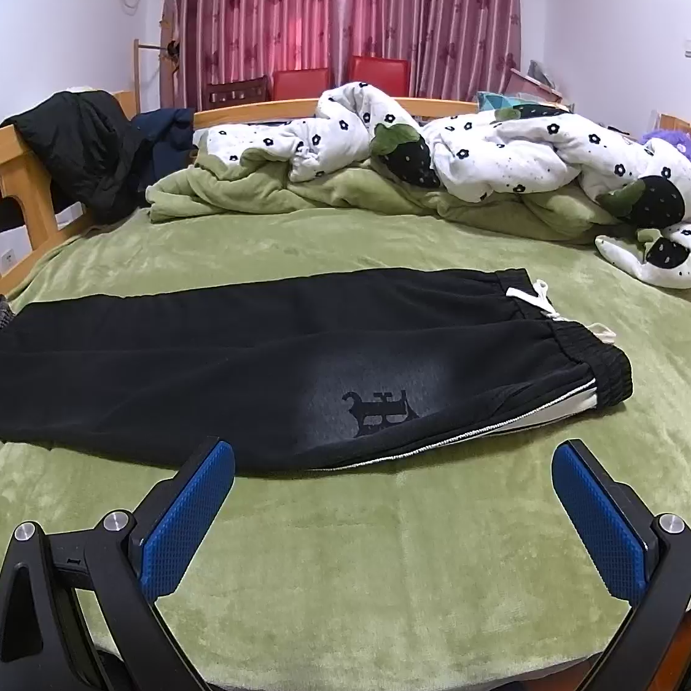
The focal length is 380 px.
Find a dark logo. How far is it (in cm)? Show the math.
Position in the image: (387, 412)
Opposite edges: (352, 415), (406, 397)
Span in pixels = sqrt((406 - 352)^2 + (415 - 397)^2) = 57 px
Actual span ≈ 5.5 cm
Distance = focal length * actual span / span in pixels = 380 * 5.5 / 57 = 36.7 cm
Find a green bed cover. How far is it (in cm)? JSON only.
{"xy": [442, 570], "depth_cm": 24.4}
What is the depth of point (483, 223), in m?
0.794
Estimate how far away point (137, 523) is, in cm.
6.3
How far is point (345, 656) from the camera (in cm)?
18.7
